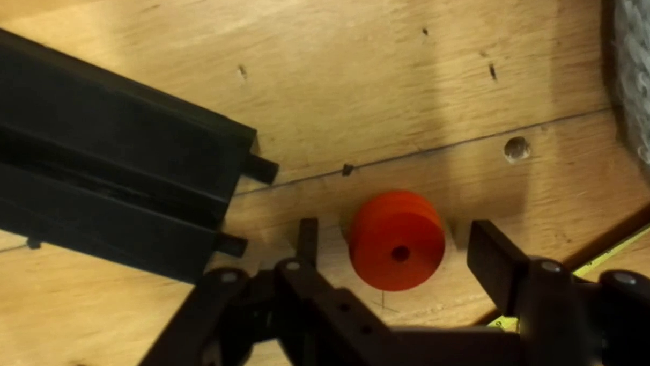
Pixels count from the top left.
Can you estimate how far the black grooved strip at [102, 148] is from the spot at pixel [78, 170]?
0.012 metres.
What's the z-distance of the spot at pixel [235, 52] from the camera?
0.133 metres.
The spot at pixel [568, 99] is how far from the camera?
0.151 metres.
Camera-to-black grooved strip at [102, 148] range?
0.133 metres.
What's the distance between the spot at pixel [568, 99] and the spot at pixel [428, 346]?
0.116 metres.
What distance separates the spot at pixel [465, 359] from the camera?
0.086 metres.
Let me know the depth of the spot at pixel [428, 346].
0.088 metres.
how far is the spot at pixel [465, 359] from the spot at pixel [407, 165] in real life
0.083 metres.
